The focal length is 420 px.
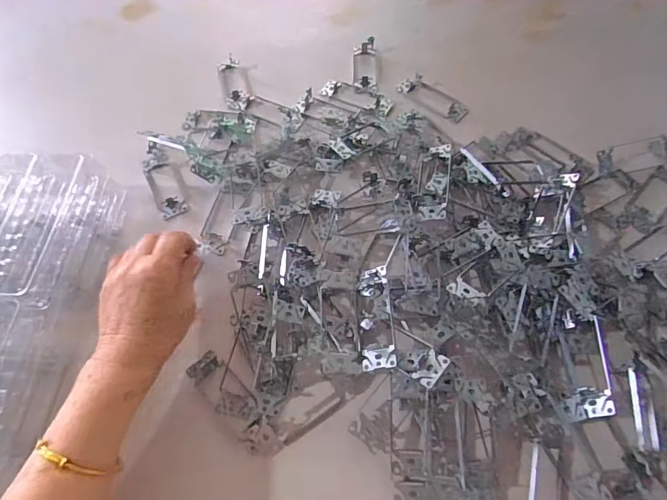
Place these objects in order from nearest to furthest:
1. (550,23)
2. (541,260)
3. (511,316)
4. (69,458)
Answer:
(69,458), (511,316), (541,260), (550,23)

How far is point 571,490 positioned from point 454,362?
14.2 centimetres

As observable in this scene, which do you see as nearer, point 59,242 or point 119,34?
point 59,242

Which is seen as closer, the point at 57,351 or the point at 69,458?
the point at 69,458

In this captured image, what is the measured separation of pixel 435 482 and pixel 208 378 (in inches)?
9.05

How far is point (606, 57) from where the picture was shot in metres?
0.708

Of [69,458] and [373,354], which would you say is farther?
[373,354]

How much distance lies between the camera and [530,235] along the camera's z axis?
472 millimetres

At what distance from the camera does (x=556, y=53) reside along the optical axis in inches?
27.80

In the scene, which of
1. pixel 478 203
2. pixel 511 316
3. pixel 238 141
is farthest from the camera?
pixel 238 141

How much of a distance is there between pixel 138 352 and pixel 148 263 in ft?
0.253

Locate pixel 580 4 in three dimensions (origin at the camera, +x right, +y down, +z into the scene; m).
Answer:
(0.401, -0.400, 0.700)

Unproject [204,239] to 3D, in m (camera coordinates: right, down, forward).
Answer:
(-0.155, -0.013, 0.496)

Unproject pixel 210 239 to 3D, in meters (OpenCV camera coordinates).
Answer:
(-0.147, -0.012, 0.495)

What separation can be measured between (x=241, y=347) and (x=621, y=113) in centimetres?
63.8

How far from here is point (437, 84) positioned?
63.1 centimetres

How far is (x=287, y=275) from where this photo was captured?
467mm

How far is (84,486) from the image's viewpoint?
30.3 centimetres

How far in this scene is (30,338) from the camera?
0.377 m

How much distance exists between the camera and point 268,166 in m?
0.523

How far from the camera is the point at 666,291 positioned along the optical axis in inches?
17.58

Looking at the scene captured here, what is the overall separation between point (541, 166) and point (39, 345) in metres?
0.574

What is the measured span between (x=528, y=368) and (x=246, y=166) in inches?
15.15
